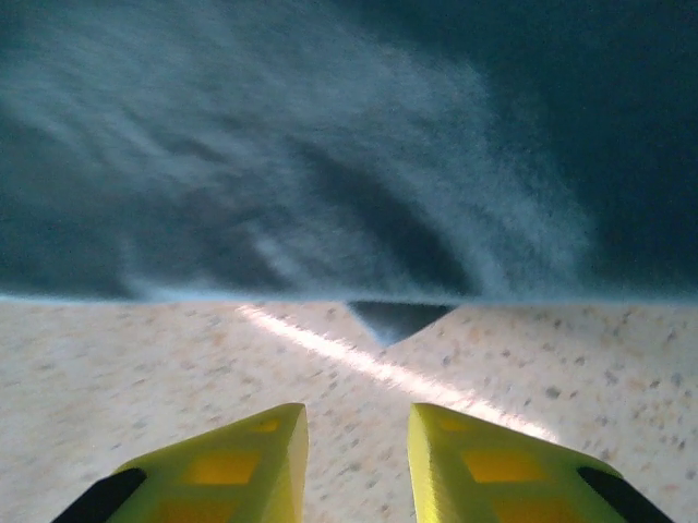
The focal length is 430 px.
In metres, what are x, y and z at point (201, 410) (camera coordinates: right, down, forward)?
(-0.056, 0.054, 0.160)

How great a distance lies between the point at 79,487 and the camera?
193mm

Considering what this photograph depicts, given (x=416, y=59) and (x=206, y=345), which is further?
(x=206, y=345)

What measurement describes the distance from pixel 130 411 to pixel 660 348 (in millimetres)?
184

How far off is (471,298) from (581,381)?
3.9 centimetres

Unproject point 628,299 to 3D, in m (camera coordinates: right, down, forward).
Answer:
(0.069, 0.008, 0.105)

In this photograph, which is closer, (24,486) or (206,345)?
(206,345)

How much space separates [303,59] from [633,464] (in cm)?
14.4

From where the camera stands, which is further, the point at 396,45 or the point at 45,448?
the point at 45,448

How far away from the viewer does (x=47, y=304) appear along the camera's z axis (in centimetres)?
16.8

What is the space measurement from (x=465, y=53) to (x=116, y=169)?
11.1 centimetres

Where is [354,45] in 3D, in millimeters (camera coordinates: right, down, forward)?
(1, -56, 107)

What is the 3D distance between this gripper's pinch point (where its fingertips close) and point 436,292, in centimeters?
4.3

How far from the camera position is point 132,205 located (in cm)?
13.9

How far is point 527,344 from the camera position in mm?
119

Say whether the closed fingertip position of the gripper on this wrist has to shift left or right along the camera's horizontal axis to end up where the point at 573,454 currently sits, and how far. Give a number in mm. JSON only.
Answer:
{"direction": "right", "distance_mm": 34}

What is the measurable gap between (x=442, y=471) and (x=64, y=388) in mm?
179

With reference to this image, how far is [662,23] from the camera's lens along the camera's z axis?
3.57 inches

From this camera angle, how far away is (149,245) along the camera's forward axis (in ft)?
0.460

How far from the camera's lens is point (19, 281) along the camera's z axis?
0.515ft

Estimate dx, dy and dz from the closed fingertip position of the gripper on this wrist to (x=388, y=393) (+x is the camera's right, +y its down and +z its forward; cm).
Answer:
(1.1, 0.6, 4.3)

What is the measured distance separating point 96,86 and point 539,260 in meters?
0.138

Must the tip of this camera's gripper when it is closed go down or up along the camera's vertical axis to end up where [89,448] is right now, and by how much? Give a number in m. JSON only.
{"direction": "down", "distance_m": 0.045}

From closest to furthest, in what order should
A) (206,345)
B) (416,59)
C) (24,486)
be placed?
(416,59) → (206,345) → (24,486)

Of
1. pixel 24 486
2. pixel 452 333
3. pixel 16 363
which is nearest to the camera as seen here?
pixel 452 333

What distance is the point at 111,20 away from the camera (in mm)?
121

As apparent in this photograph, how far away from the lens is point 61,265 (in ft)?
0.493
